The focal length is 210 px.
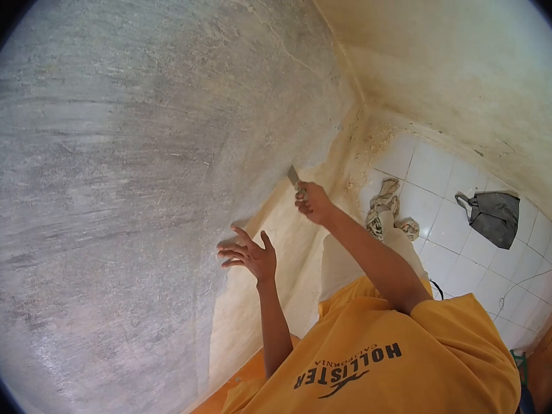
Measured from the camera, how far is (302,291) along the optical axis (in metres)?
1.672

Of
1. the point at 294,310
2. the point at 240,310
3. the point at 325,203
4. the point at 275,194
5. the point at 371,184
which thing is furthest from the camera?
the point at 294,310

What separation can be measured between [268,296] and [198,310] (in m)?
0.208

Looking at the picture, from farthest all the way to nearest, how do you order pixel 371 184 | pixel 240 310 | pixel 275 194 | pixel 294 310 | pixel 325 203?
pixel 294 310, pixel 371 184, pixel 240 310, pixel 275 194, pixel 325 203

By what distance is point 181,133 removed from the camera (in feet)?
0.916

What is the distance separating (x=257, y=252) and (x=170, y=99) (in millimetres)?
414

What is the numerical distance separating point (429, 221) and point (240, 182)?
1.301 m

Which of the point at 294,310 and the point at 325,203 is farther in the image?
the point at 294,310

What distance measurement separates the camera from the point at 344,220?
1.427 ft

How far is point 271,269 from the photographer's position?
0.525 m

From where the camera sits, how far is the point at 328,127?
766mm

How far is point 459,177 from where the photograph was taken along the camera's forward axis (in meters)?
0.990

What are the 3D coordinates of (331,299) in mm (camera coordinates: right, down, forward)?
(163, 270, 566)

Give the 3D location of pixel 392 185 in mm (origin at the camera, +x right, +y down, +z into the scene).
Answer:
(759, -147, 1236)

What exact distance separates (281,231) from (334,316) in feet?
1.344

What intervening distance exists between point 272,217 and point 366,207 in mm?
906

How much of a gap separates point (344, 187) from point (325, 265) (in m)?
0.760

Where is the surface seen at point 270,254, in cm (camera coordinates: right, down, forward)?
(-1.4, 12.3, 54.3)

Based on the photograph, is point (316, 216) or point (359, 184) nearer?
point (316, 216)

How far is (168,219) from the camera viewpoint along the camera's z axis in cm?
32.5

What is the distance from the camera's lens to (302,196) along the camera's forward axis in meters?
0.530

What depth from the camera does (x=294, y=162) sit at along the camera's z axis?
2.108ft

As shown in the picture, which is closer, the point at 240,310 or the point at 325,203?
the point at 325,203
